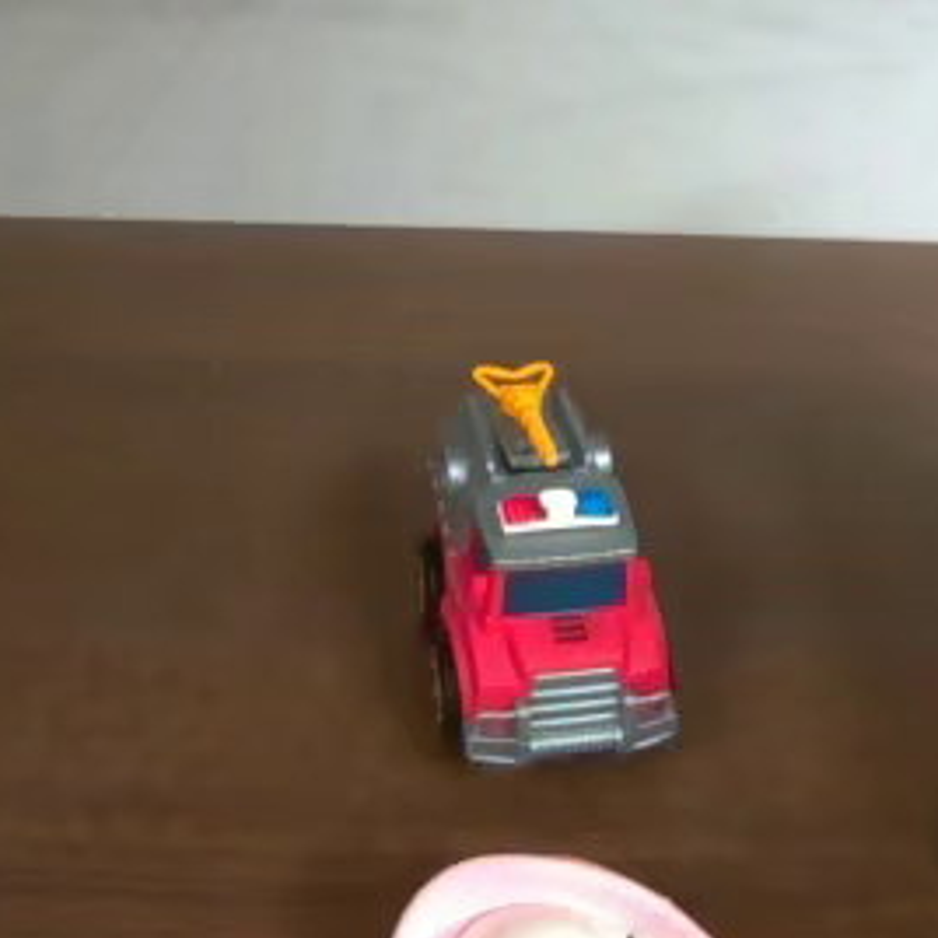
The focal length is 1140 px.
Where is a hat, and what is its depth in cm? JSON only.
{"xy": [540, 918], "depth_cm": 21.8}
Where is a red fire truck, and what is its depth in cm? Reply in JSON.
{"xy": [540, 607], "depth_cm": 29.7}
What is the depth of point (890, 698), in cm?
32.6
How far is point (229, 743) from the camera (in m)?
0.31
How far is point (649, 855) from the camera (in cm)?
28.0
